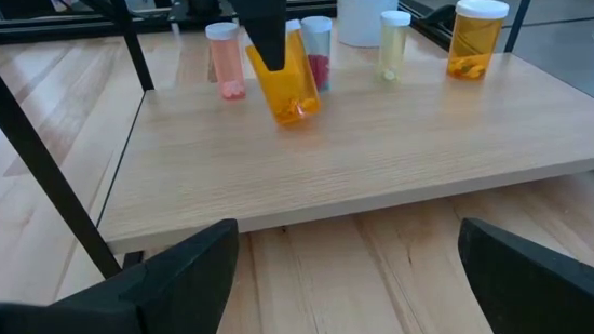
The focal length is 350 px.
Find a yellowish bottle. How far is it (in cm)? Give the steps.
Position in the image: (288, 87)
Edges: (258, 80), (308, 67)
Size in the image = sqrt((308 - 258)^2 + (80 - 67)^2) = 52 px
Physical size: about 4.0 cm
Depth = focal length * physical size / size in the image = 350 * 4.0 / 52 = 26.9 cm
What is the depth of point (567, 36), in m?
0.662
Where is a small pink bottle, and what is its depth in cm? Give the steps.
Position in the image: (221, 31)
Edges: (221, 23), (229, 99)
Size in the image = sqrt((229 - 221)^2 + (99 - 23)^2) = 76 px
Physical size: about 6.9 cm
Depth = focal length * physical size / size in the image = 350 * 6.9 / 76 = 31.8 cm
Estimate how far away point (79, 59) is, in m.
0.538
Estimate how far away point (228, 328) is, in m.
0.210
